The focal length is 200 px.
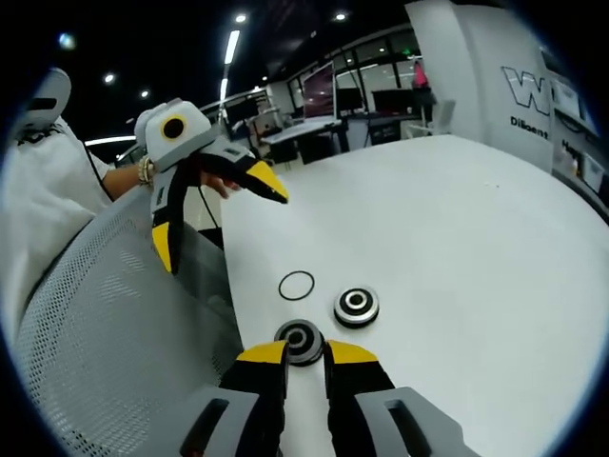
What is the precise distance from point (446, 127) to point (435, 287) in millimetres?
2002

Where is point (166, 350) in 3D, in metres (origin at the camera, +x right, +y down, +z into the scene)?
(-0.133, 0.104, 0.136)

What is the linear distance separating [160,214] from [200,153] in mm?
83

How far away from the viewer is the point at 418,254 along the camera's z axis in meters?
0.23

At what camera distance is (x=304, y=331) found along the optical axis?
162 millimetres

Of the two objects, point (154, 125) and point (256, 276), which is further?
point (256, 276)

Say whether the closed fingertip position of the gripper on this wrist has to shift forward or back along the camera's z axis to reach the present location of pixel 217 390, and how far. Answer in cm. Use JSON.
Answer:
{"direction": "back", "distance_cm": 7.2}

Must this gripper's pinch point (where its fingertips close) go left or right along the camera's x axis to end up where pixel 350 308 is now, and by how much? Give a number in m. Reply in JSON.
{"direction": "right", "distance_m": 0.035}

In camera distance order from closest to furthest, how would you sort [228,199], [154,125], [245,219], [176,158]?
[154,125] → [176,158] → [245,219] → [228,199]

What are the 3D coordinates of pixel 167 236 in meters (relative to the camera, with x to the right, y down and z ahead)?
(-0.122, -0.004, 0.147)

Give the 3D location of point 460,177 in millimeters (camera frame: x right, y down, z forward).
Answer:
(367, -153, 364)

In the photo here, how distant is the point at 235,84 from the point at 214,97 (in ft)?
2.17

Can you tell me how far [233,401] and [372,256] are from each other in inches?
8.82

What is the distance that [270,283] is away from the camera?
244 millimetres

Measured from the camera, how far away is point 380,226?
287mm

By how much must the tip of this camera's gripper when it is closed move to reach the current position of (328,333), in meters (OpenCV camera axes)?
(0.016, 0.026, 0.051)

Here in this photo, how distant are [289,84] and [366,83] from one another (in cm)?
228.9

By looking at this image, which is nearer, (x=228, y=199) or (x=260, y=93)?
(x=228, y=199)

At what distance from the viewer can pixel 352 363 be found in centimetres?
7.8

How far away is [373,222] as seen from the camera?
297mm

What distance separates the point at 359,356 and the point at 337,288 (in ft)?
0.44

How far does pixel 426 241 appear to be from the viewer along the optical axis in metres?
0.24

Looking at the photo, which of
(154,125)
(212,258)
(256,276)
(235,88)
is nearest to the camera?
(154,125)

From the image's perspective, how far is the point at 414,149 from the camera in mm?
577

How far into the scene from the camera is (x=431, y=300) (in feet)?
0.57

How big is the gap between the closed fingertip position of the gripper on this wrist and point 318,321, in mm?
67

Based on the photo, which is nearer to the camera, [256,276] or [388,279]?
[388,279]
